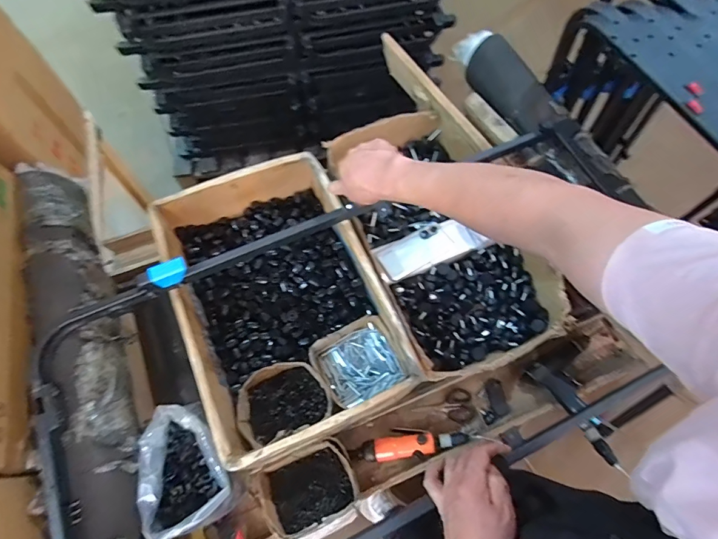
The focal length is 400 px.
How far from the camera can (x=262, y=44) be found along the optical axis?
1320 mm

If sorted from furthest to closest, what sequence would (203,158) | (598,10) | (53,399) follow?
(203,158) → (598,10) → (53,399)

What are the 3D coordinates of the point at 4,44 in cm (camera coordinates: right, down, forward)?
(-72.8, -46.1, 82.3)

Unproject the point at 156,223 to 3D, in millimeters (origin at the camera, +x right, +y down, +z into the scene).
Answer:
(-385, -87, 762)

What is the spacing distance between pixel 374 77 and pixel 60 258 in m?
1.177

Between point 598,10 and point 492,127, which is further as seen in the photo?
point 492,127

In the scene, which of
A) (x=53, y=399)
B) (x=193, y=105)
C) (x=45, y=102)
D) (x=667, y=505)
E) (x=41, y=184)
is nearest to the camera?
(x=667, y=505)

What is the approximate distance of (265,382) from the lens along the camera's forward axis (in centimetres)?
79.3

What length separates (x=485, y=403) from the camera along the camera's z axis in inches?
33.80

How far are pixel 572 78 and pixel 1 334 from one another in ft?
4.402

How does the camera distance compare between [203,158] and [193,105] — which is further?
[203,158]

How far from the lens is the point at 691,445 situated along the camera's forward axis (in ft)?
0.860

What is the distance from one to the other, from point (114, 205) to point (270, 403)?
892mm

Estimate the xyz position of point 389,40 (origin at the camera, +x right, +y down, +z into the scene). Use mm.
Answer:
(76, -570, 1000)

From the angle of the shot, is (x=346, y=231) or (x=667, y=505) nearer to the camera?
(x=667, y=505)

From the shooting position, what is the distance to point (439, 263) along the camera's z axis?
86.9 centimetres

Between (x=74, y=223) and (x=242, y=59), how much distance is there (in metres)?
0.884

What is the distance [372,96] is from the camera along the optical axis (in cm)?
153.1

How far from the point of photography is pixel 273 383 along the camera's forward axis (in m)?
0.791

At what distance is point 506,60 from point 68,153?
1075 millimetres

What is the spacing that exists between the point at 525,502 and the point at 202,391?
500 millimetres

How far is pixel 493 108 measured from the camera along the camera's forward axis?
97.8 centimetres

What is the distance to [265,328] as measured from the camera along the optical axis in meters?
0.836
